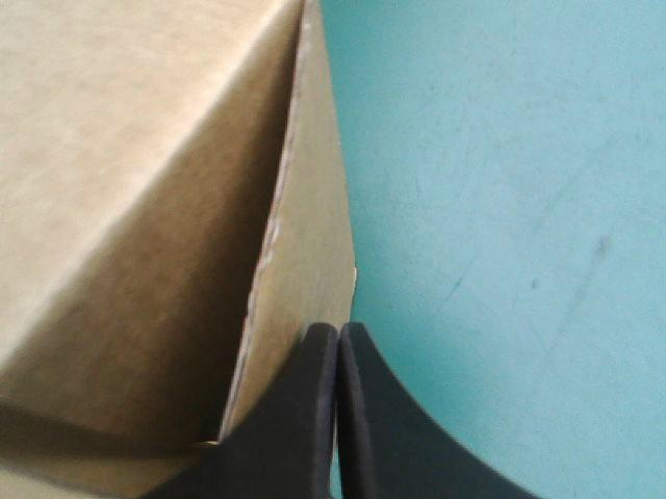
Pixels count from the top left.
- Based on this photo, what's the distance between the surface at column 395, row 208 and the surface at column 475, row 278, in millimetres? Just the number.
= 55
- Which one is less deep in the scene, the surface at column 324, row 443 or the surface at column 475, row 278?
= surface at column 324, row 443
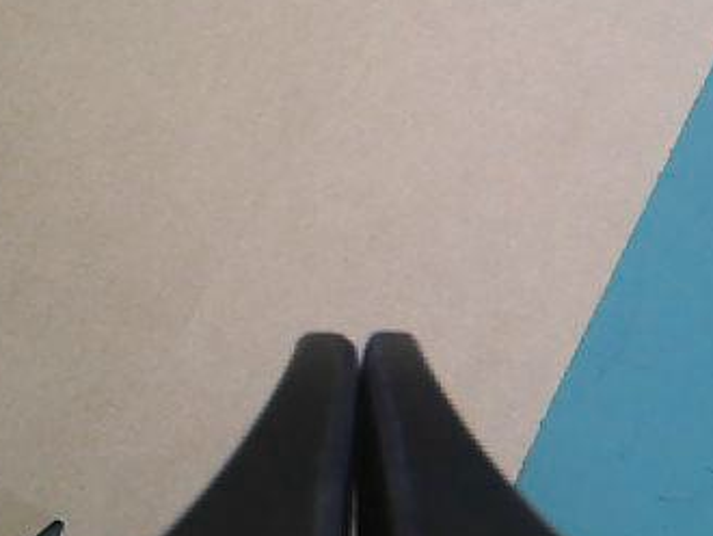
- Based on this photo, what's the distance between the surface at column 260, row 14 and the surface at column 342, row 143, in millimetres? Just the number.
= 49
